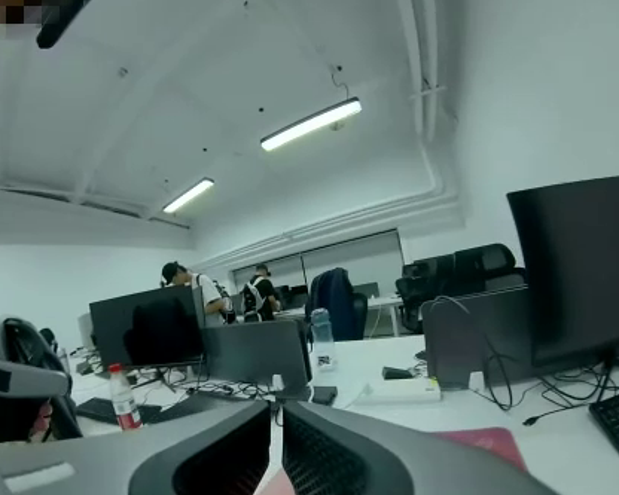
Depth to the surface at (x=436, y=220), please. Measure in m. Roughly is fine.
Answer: 3.3
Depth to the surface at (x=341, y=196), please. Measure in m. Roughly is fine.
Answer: 3.6
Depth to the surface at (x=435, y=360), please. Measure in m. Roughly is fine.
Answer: 0.5
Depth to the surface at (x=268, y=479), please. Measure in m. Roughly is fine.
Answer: 0.3
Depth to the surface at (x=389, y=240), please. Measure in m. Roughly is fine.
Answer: 3.6
